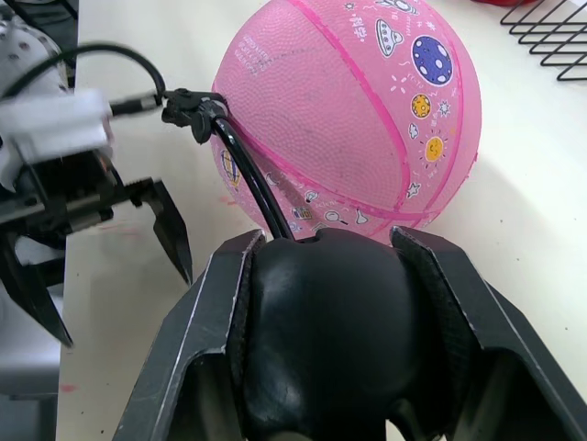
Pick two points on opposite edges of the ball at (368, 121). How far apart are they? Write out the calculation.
Physical size ≈ 14.3 cm
Edges: (234, 121), (480, 121)
Size in pixels = 480 - 234 = 246 px
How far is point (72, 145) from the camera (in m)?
0.177
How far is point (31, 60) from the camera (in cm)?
22.7
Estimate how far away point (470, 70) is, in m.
0.198
